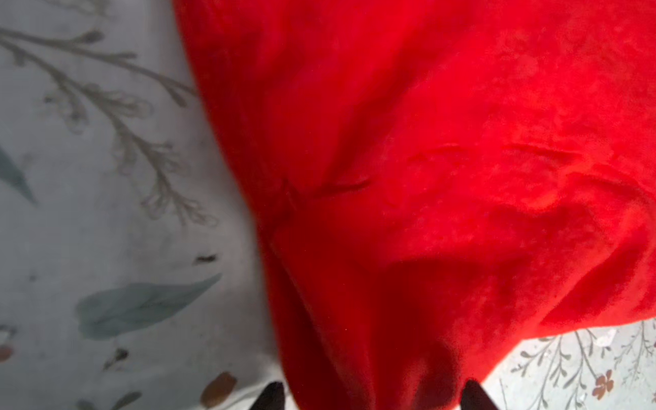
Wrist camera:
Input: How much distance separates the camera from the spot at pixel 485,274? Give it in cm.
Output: Depth: 9.7 cm.
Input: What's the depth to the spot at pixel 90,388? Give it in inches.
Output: 3.7 in, roughly.
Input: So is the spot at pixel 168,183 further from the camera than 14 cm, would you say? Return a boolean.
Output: False
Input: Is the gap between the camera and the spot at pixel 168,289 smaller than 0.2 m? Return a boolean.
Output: True
